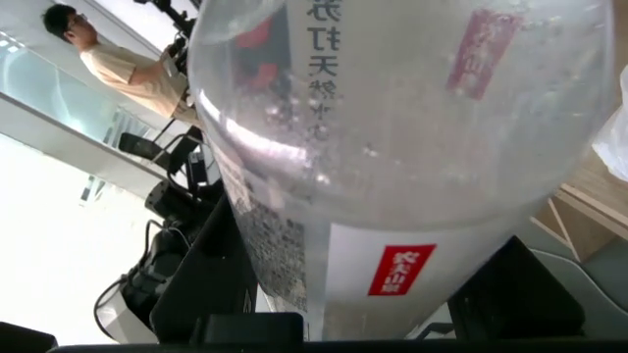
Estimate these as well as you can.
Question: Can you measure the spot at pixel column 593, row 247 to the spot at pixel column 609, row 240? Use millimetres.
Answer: 46 millimetres

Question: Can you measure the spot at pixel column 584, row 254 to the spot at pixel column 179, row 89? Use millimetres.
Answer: 2159 millimetres

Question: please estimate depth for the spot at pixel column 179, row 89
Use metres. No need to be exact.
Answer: 2.06 metres

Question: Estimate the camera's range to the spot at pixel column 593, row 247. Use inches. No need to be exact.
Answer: 36 inches

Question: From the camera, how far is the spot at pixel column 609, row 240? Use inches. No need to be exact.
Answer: 36 inches

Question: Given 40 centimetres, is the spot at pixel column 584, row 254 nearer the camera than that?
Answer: no

